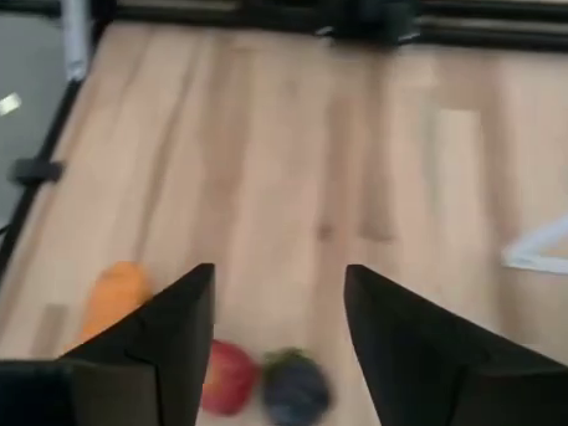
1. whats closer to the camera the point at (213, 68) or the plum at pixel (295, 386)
The plum at pixel (295, 386)
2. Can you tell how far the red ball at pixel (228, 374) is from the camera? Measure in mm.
Around 324 millimeters
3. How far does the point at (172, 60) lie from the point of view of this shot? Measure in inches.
Around 20.9 inches
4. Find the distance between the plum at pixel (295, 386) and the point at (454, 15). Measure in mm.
Around 519 millimeters
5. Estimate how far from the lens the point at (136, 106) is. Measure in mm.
Around 495 millimeters
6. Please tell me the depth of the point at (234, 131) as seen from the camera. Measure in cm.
Around 48.5 centimeters
